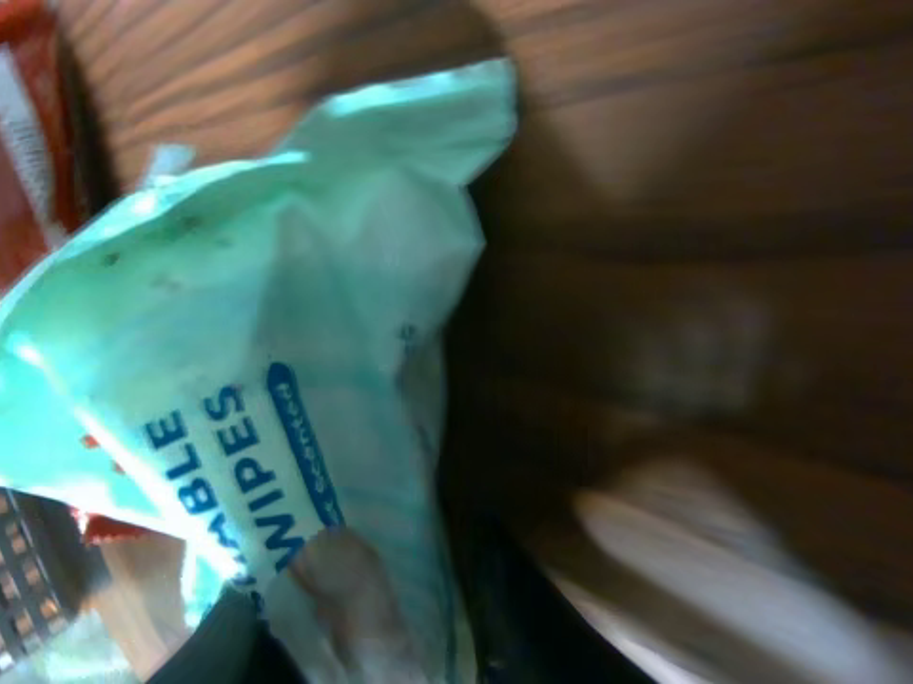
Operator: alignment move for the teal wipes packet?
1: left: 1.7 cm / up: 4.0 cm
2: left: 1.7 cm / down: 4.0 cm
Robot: 1: left: 1.7 cm / up: 4.0 cm
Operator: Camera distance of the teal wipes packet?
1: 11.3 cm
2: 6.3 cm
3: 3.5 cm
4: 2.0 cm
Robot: 2: 6.3 cm
